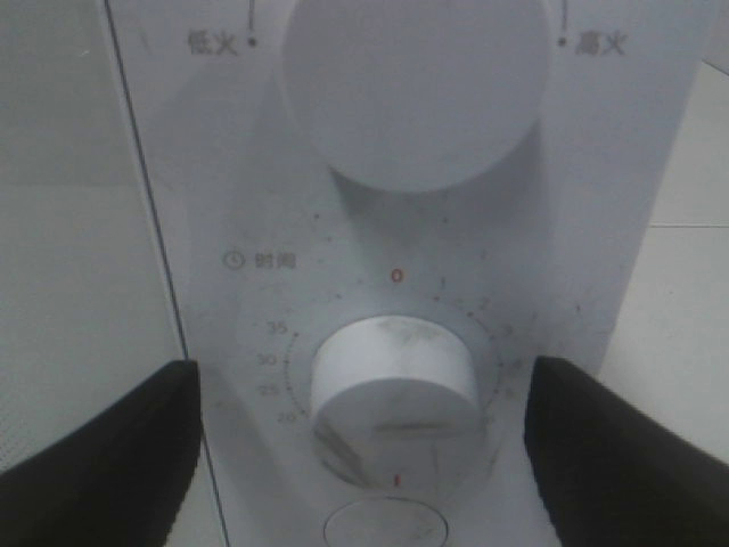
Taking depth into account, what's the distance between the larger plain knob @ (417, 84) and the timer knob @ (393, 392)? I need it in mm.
roughly 60mm
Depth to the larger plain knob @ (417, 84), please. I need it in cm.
roughly 7.7cm
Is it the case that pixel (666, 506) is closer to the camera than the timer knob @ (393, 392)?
yes
